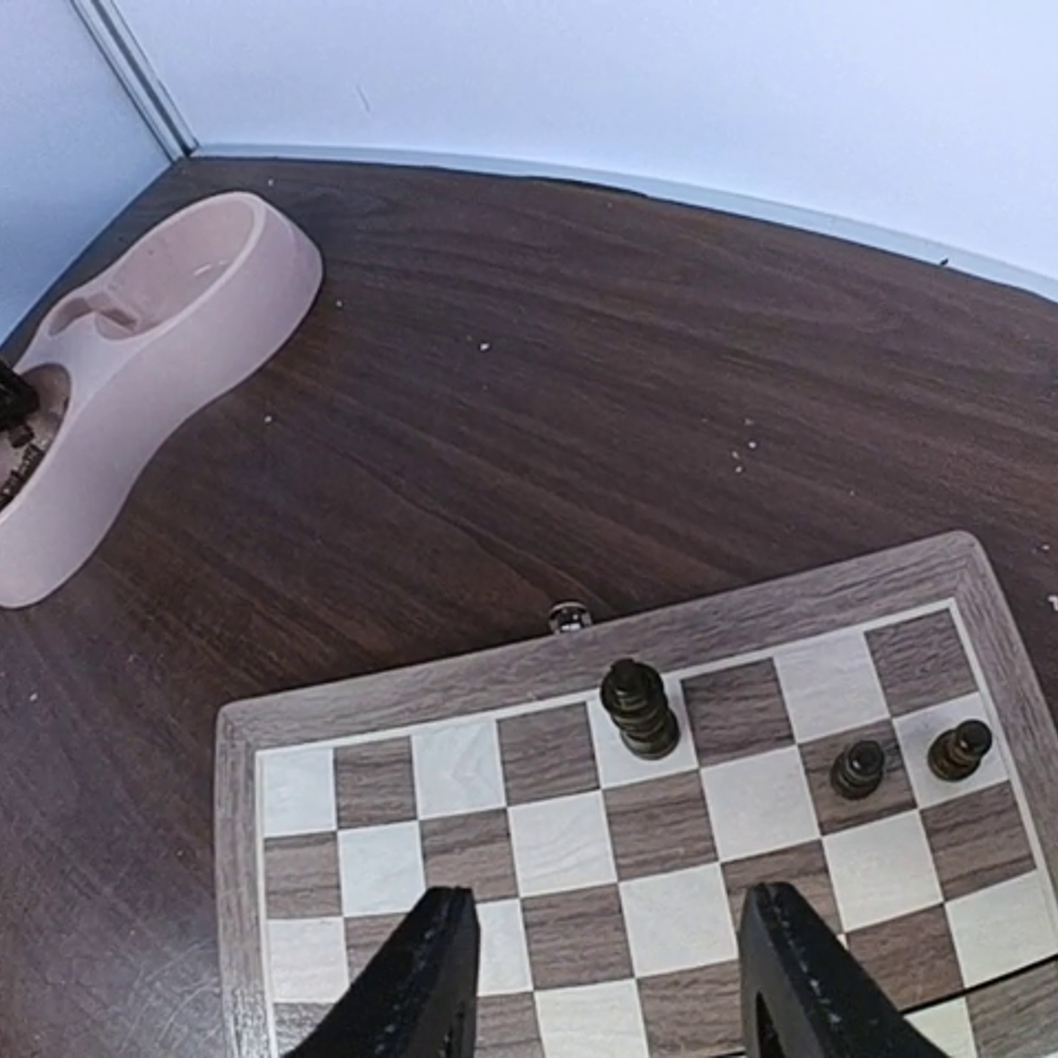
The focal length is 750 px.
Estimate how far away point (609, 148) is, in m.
0.42
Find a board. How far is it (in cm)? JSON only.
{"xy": [481, 772], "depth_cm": 23.0}
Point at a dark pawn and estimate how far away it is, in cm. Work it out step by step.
Location: (633, 688)
Opposite edges: (613, 722), (664, 697)
Size in the image = √((664 − 613)² + (722 − 697)²) = 57 px
Real size ≈ 1.5 cm
Distance = focal length × real size ÷ size in the image = 750 × 1.5 ÷ 57 = 19.7 cm
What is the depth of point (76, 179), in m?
0.55
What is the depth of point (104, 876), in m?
0.26
